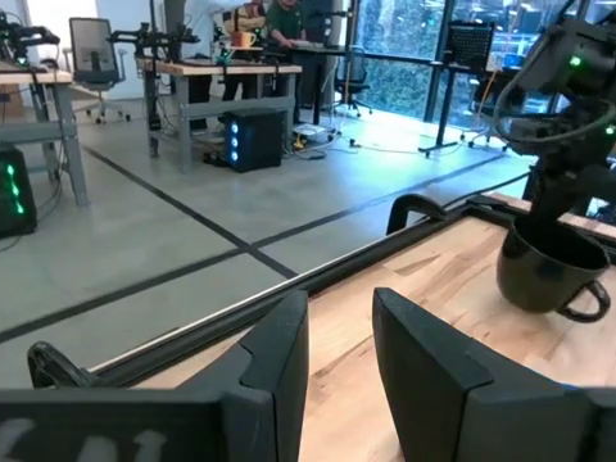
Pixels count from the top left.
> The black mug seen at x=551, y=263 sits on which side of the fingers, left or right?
Confirmed: right.
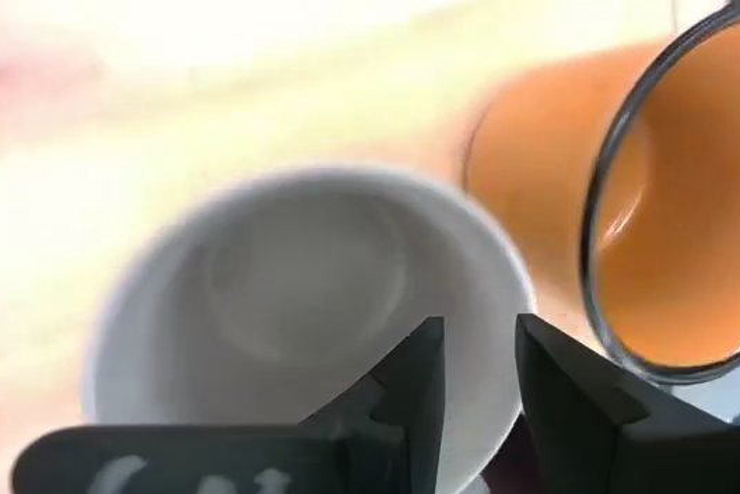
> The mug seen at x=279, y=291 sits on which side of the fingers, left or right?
Confirmed: left.
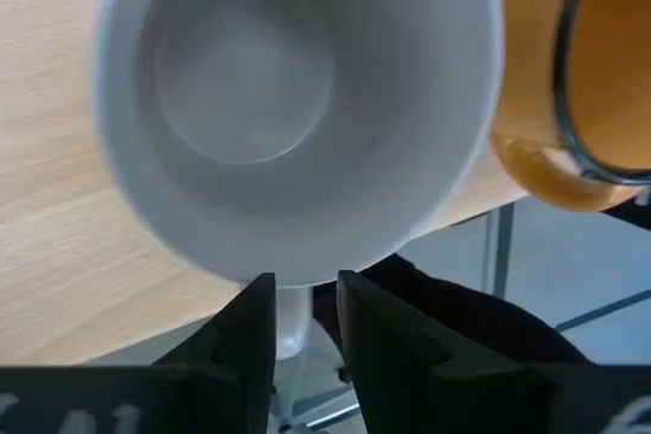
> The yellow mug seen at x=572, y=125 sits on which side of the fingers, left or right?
Confirmed: right.
